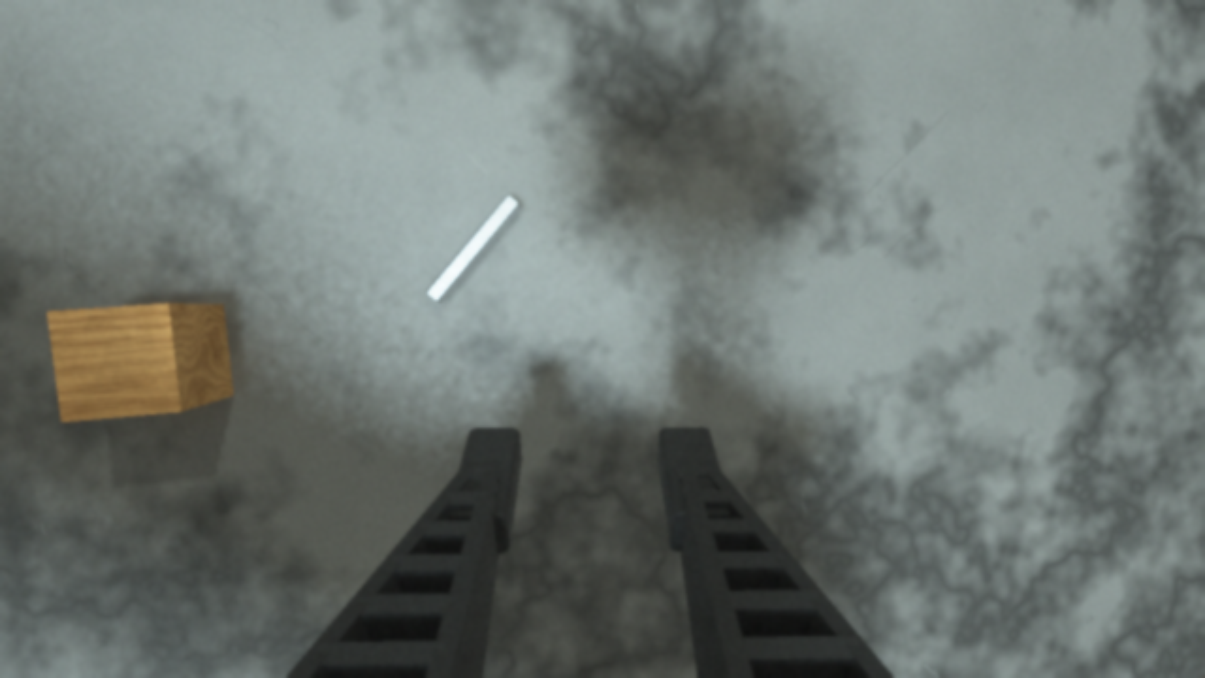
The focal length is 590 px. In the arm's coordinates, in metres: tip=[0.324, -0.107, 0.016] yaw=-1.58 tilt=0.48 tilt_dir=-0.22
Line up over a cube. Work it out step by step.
Cube: at (140, 358)
Going straight down, the gripper lands at: (569, 402)
Offset right in the picture ~ -0.107 m
Offset up in the picture ~ 0.017 m
Picture right, in the arm's axes = (cos(yaw), sin(yaw)) = (cos(-1.58), sin(-1.58)) = (-0.009, -1.000)
Picture up, in the arm's axes = (-sin(yaw), cos(yaw)) = (1.000, -0.009)
Move = offset right * picture right + offset up * picture up = -0.107 * (-0.009, -1.000) + 0.017 * (1.000, -0.009) = (0.018, 0.107) m
Goal = tip + move = (0.324, -0.107) + (0.018, 0.107) = (0.342, 0.000) m
Distance to move = sqrt(0.018**2 + 0.107**2) = 0.109 m
Lined up before the move (within 0.02 m)? 0.109 >= 0.02, so no
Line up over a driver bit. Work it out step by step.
Driver bit: at (473, 249)
Going straight down, the gripper lands at: (569, 402)
Offset right in the picture ~ -0.028 m
Offset up in the picture ~ 0.047 m
Picture right, in the arm's axes = (cos(yaw), sin(yaw)) = (cos(-1.58), sin(-1.58)) = (-0.009, -1.000)
Picture up, in the arm's axes = (-sin(yaw), cos(yaw)) = (1.000, -0.009)
Move = offset right * picture right + offset up * picture up = -0.028 * (-0.009, -1.000) + 0.047 * (1.000, -0.009) = (0.047, 0.028) m
Goal = tip + move = (0.324, -0.107) + (0.047, 0.028) = (0.371, -0.079) m
Distance to move = sqrt(0.047**2 + 0.028**2) = 0.055 m
Lined up before the move (within 0.02 m)? 0.055 >= 0.02, so no
